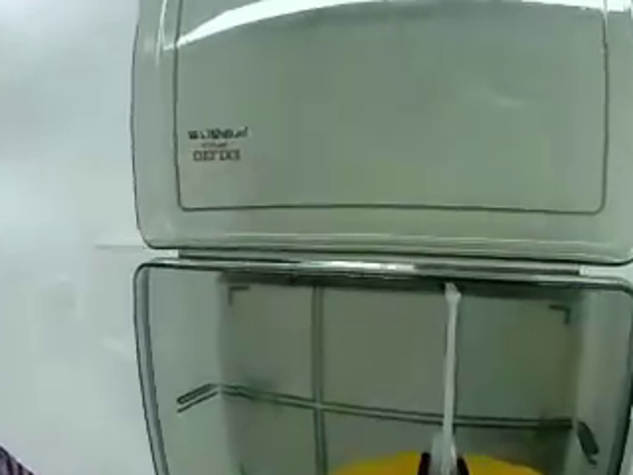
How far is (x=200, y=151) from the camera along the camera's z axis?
0.459 feet

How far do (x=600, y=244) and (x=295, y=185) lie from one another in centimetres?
9.1

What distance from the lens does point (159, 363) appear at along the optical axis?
147 mm

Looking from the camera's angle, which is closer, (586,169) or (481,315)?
(586,169)

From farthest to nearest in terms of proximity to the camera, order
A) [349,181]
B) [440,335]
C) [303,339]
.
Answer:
[303,339], [440,335], [349,181]

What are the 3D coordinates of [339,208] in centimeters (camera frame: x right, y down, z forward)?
(0.7, -0.9, 12.5)

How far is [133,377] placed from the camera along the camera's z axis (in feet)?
0.683

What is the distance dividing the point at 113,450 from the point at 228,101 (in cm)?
22.0

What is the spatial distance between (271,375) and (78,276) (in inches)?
5.84

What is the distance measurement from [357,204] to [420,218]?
0.019 meters

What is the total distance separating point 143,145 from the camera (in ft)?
0.460

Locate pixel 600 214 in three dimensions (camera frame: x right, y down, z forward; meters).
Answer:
(0.076, -0.007, 0.094)

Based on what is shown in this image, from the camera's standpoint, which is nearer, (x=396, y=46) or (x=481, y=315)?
(x=396, y=46)

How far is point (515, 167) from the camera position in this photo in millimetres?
102

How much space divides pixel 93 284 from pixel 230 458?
12.6 cm

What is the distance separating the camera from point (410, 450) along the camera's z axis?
14.8 cm

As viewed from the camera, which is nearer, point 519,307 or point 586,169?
point 586,169

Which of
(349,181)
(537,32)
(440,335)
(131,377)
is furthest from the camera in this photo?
(131,377)

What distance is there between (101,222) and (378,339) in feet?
0.563

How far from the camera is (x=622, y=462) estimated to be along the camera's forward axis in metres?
0.079

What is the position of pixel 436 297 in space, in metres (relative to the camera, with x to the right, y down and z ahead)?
(0.043, 0.022, 0.147)

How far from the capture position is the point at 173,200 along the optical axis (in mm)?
144

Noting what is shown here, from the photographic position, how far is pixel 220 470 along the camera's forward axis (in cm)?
17.2
